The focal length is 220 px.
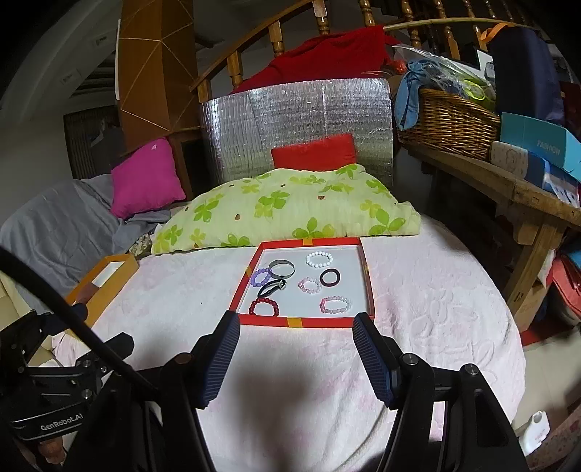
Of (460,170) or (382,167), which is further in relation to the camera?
(382,167)

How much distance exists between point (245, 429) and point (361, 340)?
26.5cm

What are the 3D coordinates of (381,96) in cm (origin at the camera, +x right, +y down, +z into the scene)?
(40.6, -74.7, 78.8)

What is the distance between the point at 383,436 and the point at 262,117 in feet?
4.16

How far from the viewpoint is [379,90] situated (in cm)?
77.4

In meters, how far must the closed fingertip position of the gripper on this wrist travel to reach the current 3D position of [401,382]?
0.07

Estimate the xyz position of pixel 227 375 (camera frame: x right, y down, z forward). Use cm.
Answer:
(-11.0, 19.7, 31.7)

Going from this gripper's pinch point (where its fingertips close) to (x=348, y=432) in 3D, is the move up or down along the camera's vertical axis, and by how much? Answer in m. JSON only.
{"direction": "down", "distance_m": 0.202}

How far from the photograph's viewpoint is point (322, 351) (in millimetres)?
337

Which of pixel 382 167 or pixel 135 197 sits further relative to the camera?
pixel 382 167

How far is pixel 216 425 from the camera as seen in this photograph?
0.25 metres

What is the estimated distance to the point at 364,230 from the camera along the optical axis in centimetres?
60.8

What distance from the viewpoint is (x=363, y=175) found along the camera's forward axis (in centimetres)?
80.9

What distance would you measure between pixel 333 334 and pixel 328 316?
4.1cm

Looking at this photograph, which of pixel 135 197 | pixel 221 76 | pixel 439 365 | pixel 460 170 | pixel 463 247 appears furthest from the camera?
pixel 221 76

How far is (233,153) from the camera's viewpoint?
112.2cm

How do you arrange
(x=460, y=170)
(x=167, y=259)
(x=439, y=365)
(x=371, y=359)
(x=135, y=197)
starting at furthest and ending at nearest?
(x=135, y=197), (x=167, y=259), (x=460, y=170), (x=439, y=365), (x=371, y=359)

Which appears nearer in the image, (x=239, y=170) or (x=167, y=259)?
(x=167, y=259)

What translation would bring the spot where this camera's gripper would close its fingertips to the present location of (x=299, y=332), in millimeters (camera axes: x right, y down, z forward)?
(8, 97, 248)

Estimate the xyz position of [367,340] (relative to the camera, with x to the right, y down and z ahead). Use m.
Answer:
(0.035, 0.041, 0.098)

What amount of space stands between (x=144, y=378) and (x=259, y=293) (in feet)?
1.34

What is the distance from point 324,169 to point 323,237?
52.0 cm

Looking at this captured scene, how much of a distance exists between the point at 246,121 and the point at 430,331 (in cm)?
119.2

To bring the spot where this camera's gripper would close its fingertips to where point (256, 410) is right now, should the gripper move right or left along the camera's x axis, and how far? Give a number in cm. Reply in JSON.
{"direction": "left", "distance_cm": 5.7}

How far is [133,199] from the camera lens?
80.2 cm

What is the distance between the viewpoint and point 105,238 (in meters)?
0.70

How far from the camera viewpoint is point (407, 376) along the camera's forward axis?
71 millimetres
